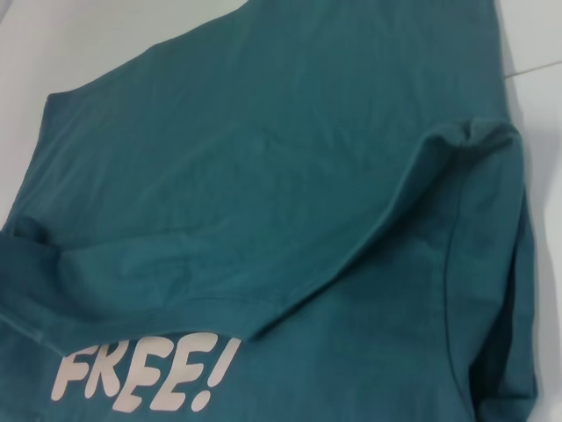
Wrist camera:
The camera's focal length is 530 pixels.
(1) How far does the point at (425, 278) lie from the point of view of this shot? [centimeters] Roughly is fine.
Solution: 30 centimeters
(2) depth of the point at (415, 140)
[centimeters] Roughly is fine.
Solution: 35 centimeters
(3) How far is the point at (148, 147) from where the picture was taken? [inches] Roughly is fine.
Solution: 21 inches
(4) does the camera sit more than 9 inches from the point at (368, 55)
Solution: Yes
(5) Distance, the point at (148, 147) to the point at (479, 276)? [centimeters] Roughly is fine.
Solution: 35 centimeters
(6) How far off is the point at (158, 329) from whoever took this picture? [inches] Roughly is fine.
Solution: 15 inches
